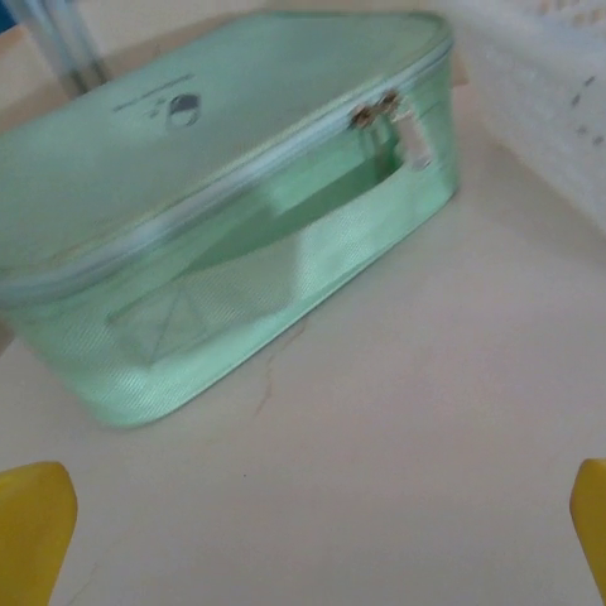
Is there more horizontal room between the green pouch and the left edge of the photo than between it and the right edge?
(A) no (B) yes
A

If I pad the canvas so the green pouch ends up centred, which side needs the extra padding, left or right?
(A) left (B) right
A

